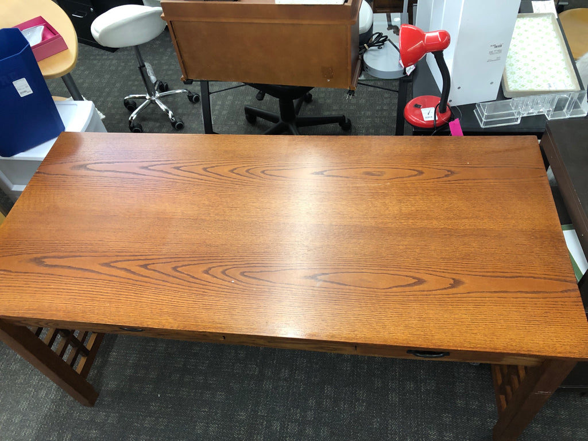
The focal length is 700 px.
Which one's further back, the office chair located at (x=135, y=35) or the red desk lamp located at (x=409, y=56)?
office chair
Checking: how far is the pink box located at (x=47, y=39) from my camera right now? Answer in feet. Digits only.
9.1
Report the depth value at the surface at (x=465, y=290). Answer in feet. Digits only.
6.3
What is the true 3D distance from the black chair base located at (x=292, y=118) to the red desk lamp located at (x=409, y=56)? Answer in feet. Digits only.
3.2
